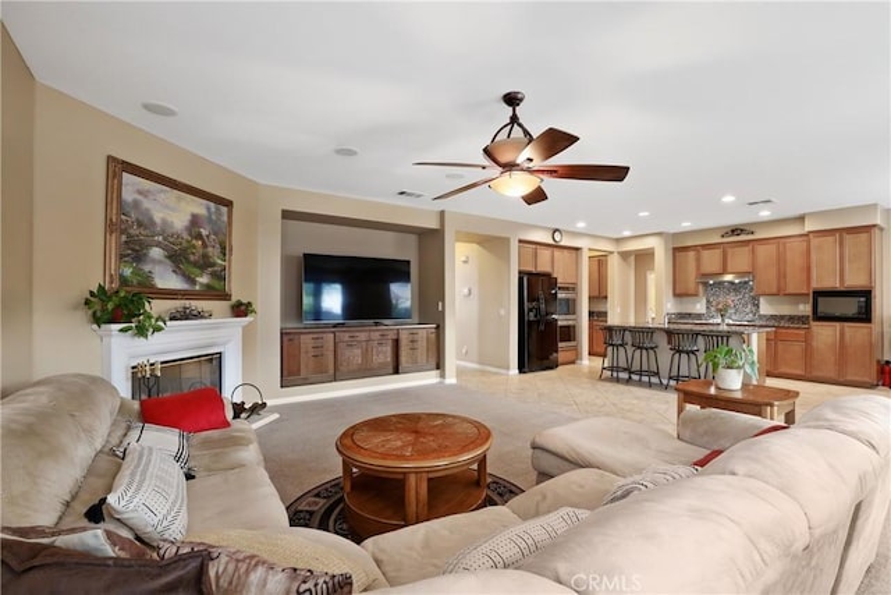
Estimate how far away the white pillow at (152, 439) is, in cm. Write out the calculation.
Edge pixels: (111, 448), (191, 465)
Real size ≈ 39.0 cm
Apparent size = √((191 − 111)² + (465 − 448)²) = 82 px
Focal length ≈ 410 px
Depth = focal length × real size / apparent size = 410 × 39.0 / 82 = 195.0 cm
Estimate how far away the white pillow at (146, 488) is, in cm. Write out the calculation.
Edge pixels: (148, 446), (149, 544)
Real size ≈ 32.6 cm
Apparent size = √((149 − 148)² + (544 − 446)²) = 98 px
Depth = focal length × real size / apparent size = 410 × 32.6 / 98 = 136.4 cm
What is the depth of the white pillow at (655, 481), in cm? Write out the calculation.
Edge pixels: (603, 501), (699, 468)
Real size ≈ 30.6 cm
Apparent size = √((699 − 603)² + (501 − 468)²) = 102 px
Depth = focal length × real size / apparent size = 410 × 30.6 / 102 = 123.0 cm
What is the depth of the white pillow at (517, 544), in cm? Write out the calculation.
Edge pixels: (449, 573), (584, 509)
Real size ≈ 35.4 cm
Apparent size = √((584 − 449)² + (573 − 509)²) = 149 px
Depth = focal length × real size / apparent size = 410 × 35.4 / 149 = 97.4 cm
